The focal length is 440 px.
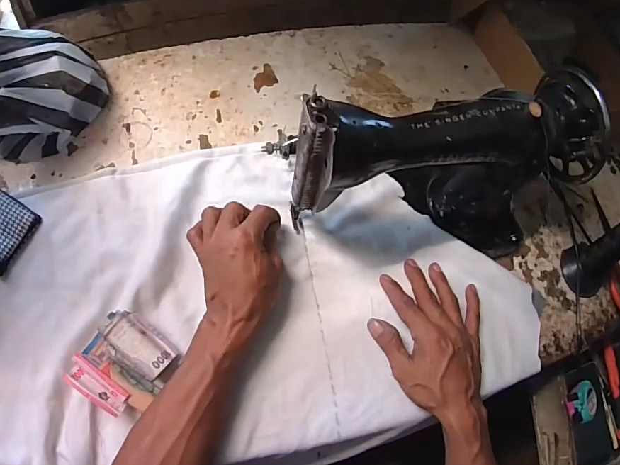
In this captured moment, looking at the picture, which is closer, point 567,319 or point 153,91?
point 567,319

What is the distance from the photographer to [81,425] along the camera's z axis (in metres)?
0.359

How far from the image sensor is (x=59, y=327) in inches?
15.95

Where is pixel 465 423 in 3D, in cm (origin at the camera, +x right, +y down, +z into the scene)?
(16.0, 18.4, 37.9)

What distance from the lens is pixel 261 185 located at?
1.700 ft

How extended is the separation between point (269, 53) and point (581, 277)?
0.552 m

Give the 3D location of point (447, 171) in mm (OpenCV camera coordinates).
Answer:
(178, -74, 534)

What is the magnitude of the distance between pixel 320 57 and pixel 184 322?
1.418 ft

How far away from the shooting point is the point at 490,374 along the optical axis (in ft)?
1.473

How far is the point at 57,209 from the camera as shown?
0.468 m

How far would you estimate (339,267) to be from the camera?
1.589 ft

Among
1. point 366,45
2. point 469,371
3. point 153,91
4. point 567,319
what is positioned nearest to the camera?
point 469,371

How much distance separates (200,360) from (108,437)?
13.4 centimetres

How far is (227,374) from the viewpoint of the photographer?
14.90 inches

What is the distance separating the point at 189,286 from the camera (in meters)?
0.455

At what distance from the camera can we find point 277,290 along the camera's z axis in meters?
0.435

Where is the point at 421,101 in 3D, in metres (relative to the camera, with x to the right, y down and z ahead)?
(0.171, -0.189, 0.613)

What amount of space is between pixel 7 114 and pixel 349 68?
480 millimetres

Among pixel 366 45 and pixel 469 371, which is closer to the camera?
pixel 469 371

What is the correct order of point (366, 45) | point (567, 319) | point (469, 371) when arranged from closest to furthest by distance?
point (469, 371)
point (567, 319)
point (366, 45)

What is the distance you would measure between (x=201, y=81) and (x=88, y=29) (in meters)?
0.272

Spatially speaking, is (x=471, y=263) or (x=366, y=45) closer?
(x=471, y=263)

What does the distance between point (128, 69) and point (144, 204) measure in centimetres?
24.8
